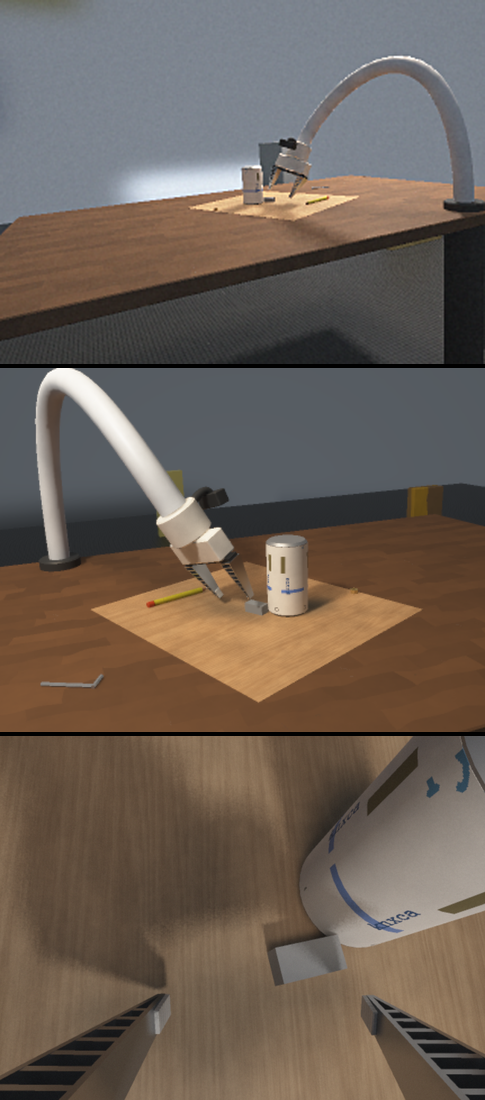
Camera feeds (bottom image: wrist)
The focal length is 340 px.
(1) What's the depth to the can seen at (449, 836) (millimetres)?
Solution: 90
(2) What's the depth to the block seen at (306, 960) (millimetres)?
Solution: 166
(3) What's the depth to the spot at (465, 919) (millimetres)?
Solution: 209
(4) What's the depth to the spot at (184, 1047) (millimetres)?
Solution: 160
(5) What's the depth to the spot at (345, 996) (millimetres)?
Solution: 181
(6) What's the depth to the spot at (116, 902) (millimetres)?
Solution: 171
